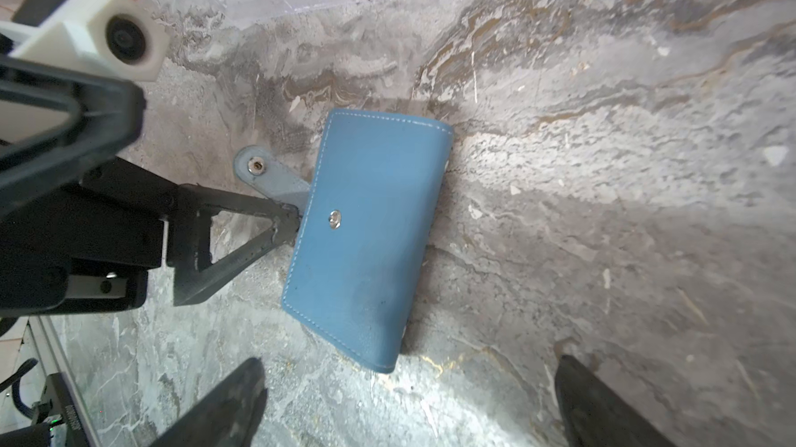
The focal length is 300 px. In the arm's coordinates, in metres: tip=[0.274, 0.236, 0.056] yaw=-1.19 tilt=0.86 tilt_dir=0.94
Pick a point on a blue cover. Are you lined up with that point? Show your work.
Blue cover: pixel (350, 288)
Going straight down, the gripper lands at: (457, 346)
Gap right in the image ≈ -0.041 m
Gap up in the image ≈ 0.023 m
Image right, in the arm's axes = (cos(yaw), sin(yaw)) = (cos(-1.19), sin(-1.19)) = (0.372, -0.928)
Image up, in the arm's axes = (-sin(yaw), cos(yaw)) = (0.928, 0.372)
Move = gap right × image right + gap up × image up = -0.041 × (0.372, -0.928) + 0.023 × (0.928, 0.372) = (0.006, 0.047) m
Goal = tip + move = (0.274, 0.236) + (0.006, 0.047) = (0.280, 0.283) m
Distance to move = √(0.006² + 0.047²) = 0.047 m
Lined up (within 0.02 m)? 0.047 ≥ 0.02, so no
